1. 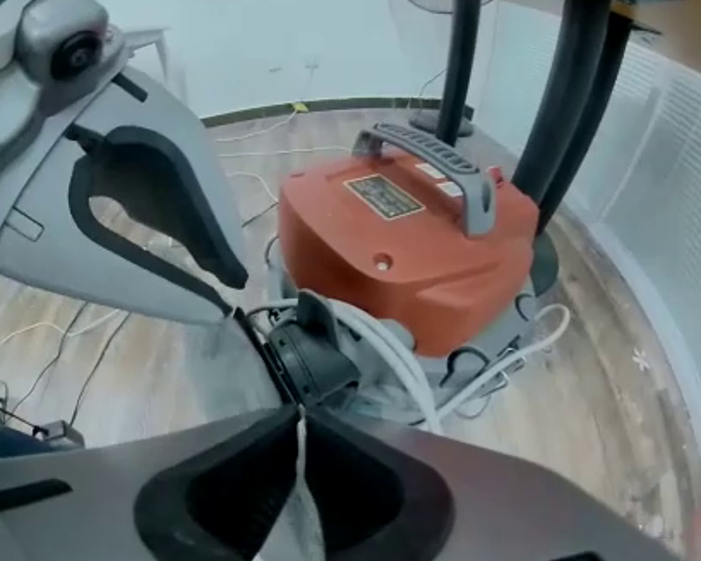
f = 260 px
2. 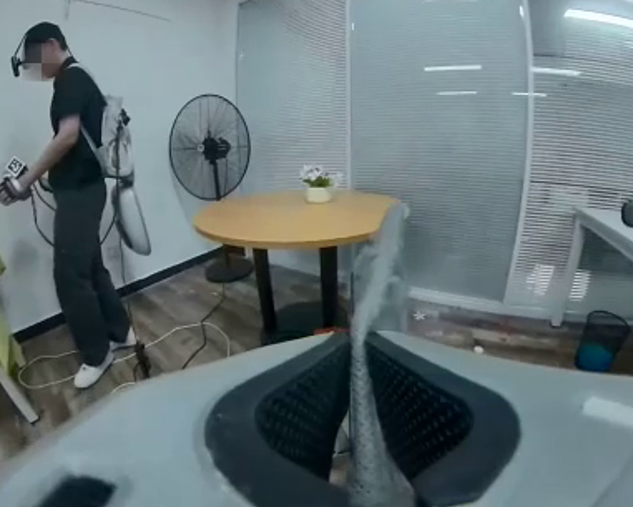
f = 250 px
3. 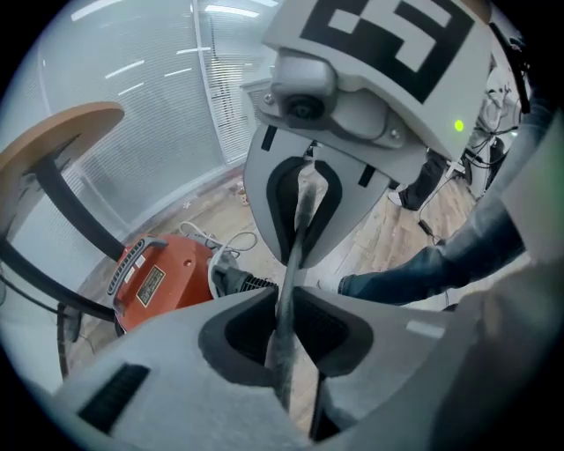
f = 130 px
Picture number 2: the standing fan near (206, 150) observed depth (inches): 68
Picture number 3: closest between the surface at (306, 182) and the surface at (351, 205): surface at (351, 205)
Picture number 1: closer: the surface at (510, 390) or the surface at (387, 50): surface at (510, 390)
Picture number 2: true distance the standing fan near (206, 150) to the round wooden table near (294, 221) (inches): 50
